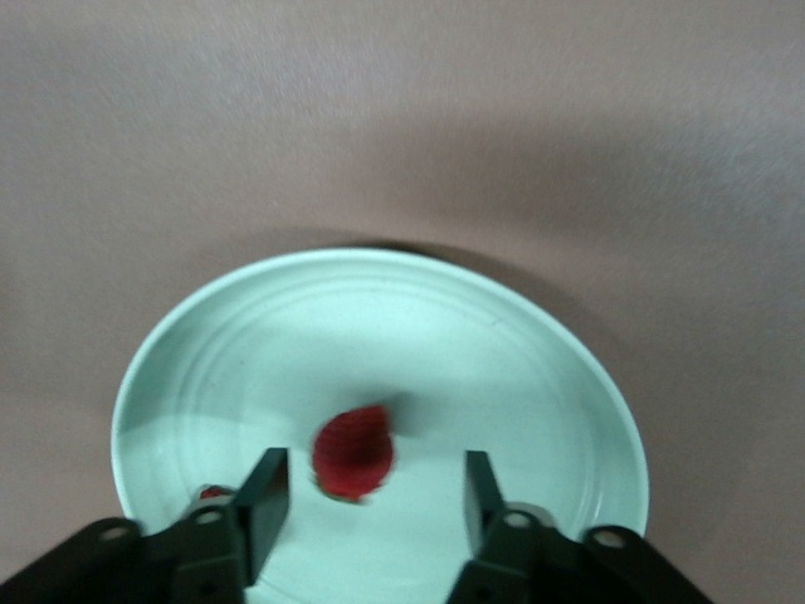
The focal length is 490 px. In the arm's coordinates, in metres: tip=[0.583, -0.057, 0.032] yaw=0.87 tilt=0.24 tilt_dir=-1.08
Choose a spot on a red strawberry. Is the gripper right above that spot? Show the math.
Red strawberry: at (354, 452)
Spot straight below the gripper: (379, 475)
Error right in the picture ≈ -0.009 m
Error up in the picture ≈ 0.008 m
Picture right, in the arm's axes = (cos(yaw), sin(yaw)) = (cos(0.87), sin(0.87)) = (0.645, 0.764)
Picture up, in the arm's axes = (-sin(yaw), cos(yaw)) = (-0.764, 0.645)
Move = error right × picture right + error up × picture up = -0.009 × (0.645, 0.764) + 0.008 × (-0.764, 0.645) = (-0.012, -0.002) m
Goal = tip + move = (0.583, -0.057) + (-0.012, -0.002) = (0.571, -0.059) m
Length of the move = √((-0.012)² + (-0.002)²) = 0.012 m
Lined up (within 0.02 m)? 0.012 < 0.02, so yes
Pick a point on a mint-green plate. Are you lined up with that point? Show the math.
Mint-green plate: at (292, 340)
Spot straight below the gripper: (379, 475)
Error right in the picture ≈ -0.036 m
Error up in the picture ≈ 0.041 m
Picture right, in the arm's axes = (cos(yaw), sin(yaw)) = (cos(0.87), sin(0.87)) = (0.645, 0.764)
Picture up, in the arm's axes = (-sin(yaw), cos(yaw)) = (-0.764, 0.645)
Move = error right × picture right + error up × picture up = -0.036 × (0.645, 0.764) + 0.041 × (-0.764, 0.645) = (-0.055, -0.001) m
Goal = tip + move = (0.583, -0.057) + (-0.055, -0.001) = (0.528, -0.058) m
Length of the move = √((-0.055)² + (-0.001)²) = 0.055 m
Lined up (within 0.02 m)? 0.055 ≥ 0.02, so no
